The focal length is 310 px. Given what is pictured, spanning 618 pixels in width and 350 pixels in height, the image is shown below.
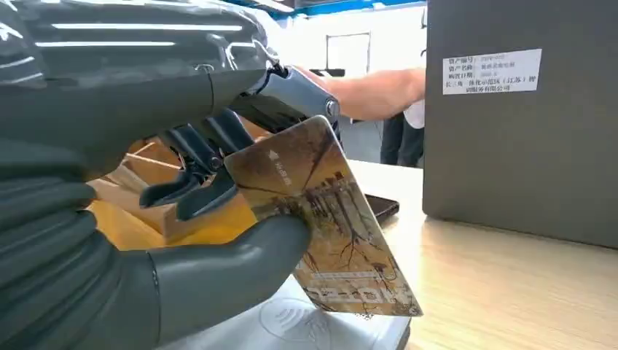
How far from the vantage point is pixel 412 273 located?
233 mm

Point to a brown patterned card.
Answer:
[328, 219]
